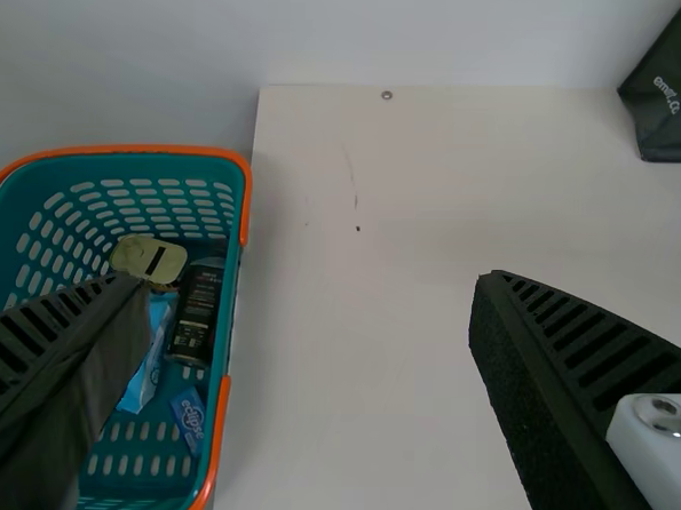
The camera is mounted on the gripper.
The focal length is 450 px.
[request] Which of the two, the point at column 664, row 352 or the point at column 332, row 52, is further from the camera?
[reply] The point at column 332, row 52 is farther.
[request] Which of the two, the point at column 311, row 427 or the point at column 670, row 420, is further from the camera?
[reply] The point at column 311, row 427 is farther.
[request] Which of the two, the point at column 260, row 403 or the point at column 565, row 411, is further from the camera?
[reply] The point at column 260, row 403 is farther.
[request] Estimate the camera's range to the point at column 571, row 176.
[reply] That's 53.4 cm.
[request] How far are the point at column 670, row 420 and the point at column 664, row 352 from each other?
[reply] It comes to 1.8 cm.
